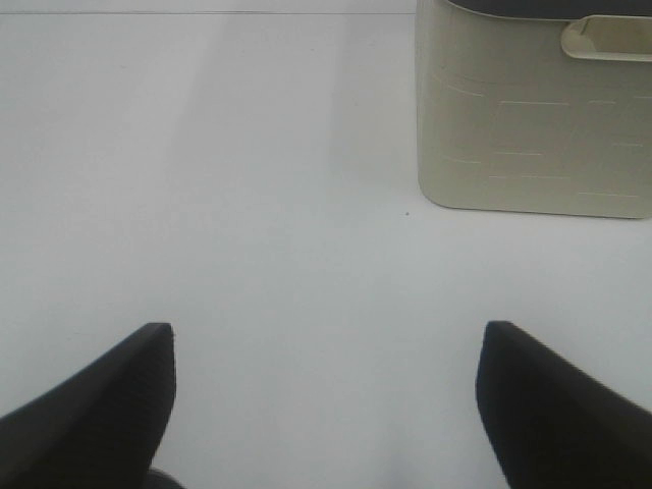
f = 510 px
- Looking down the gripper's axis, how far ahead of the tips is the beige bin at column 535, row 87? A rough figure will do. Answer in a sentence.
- The gripper's remaining advance to be level with the beige bin at column 535, row 87 is 10 in.
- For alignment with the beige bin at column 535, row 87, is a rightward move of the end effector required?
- yes
